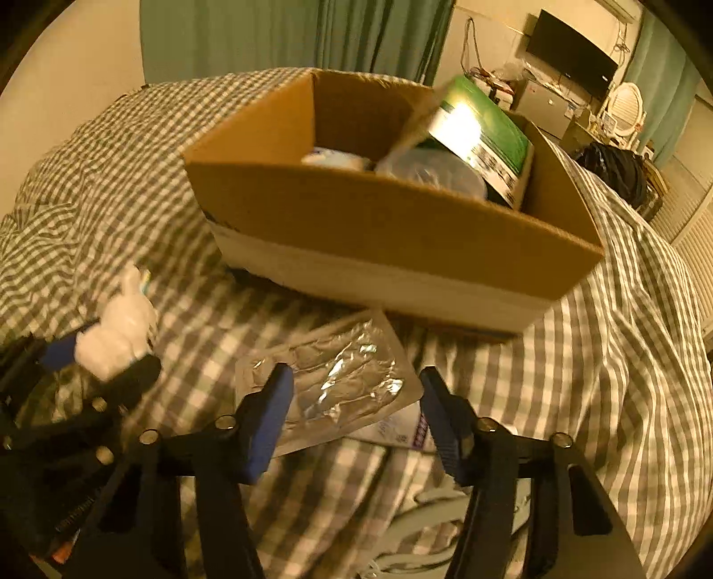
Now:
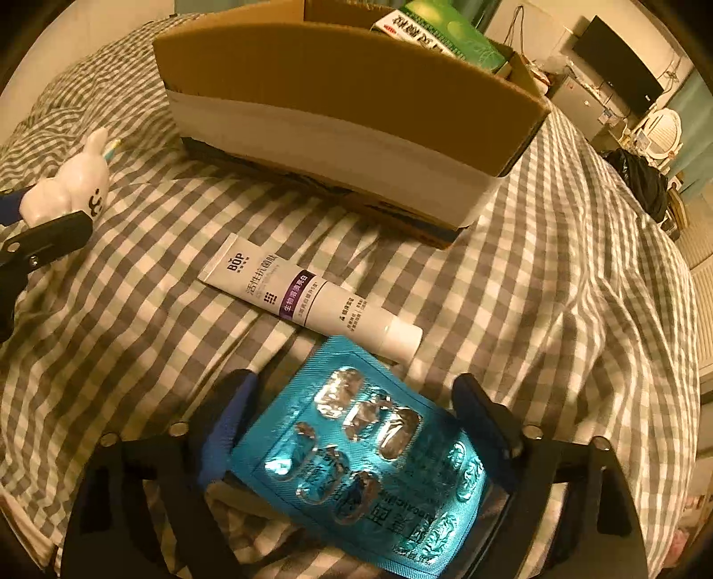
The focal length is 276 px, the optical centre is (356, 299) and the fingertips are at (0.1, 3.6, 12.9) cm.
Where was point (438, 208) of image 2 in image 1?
[502, 323]
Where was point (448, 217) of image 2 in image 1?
[511, 327]
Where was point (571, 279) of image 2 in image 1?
[602, 340]
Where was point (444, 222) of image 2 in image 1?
[508, 330]
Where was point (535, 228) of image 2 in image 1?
[566, 297]
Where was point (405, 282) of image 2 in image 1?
[490, 385]
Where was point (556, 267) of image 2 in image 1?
[589, 330]
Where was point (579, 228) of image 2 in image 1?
[597, 282]
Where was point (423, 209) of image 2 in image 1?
[488, 324]
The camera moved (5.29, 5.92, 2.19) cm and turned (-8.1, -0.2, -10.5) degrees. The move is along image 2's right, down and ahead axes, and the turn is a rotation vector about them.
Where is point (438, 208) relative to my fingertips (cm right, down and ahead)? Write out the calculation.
Match in image 1: (502, 323)
Lens distortion: too large to triangulate
Depth by eye ≈ 13.4 cm
Right of the camera ≈ 4.3 cm
Down from the camera ≈ -4.8 cm
Offset = (right, down, depth) − fingertips = (4.3, -4.8, 13.4) − (0.1, 3.6, 12.9) = (4.2, -8.4, 0.5) cm
Would the fingertips close on that exact spot? no
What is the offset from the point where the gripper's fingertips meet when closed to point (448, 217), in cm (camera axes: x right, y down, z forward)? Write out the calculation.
Match in image 1: (511, 327)
Lens distortion: too large to triangulate
Depth by eye ≈ 13.8 cm
Right of the camera ≈ 5.0 cm
Down from the camera ≈ -4.4 cm
Offset = (right, down, depth) − fingertips = (5.0, -4.4, 13.8) − (0.1, 3.6, 12.9) = (4.9, -8.0, 0.9) cm
Would the fingertips close on that exact spot? no
